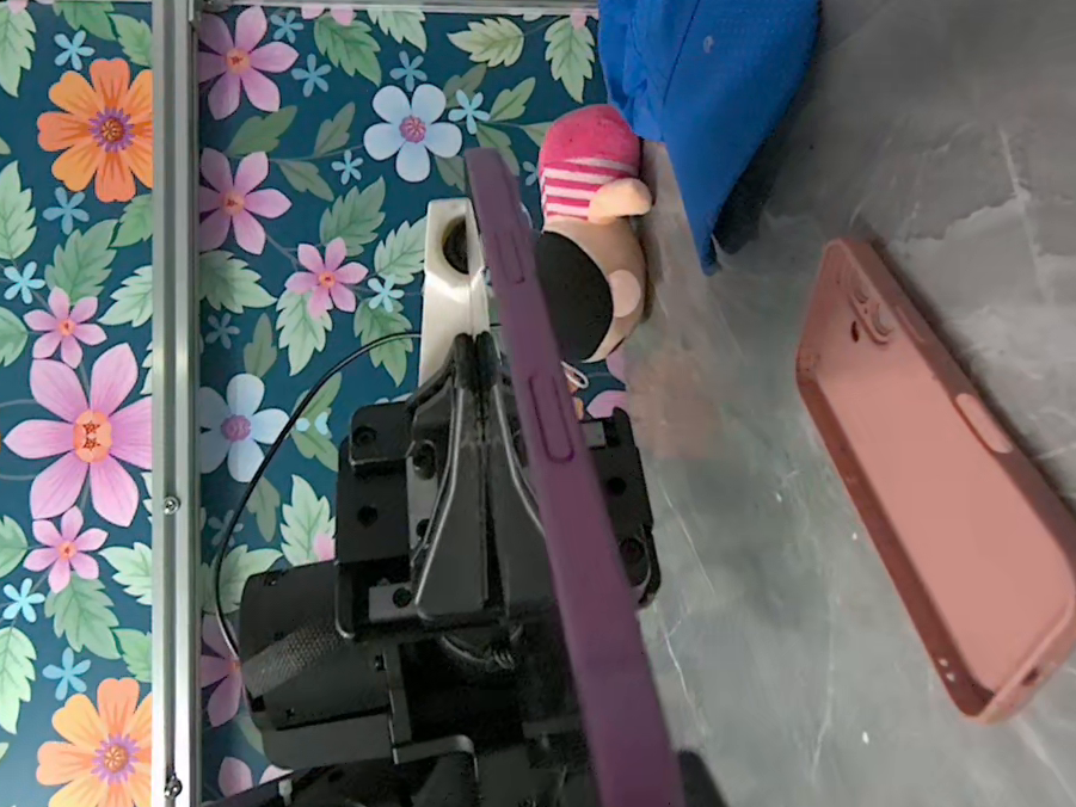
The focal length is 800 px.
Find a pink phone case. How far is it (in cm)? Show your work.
Location: (991, 558)
Endpoints: (828, 247), (1049, 674)
Span in pixels = sqrt((1049 - 828)^2 + (674 - 247)^2) = 481 px
True span ≈ 15.7 cm
Distance from the camera = focal length * true span / span in pixels = 800 * 15.7 / 481 = 26.1 cm
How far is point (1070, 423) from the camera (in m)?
0.21
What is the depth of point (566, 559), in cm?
8.4
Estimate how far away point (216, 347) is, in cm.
73.2
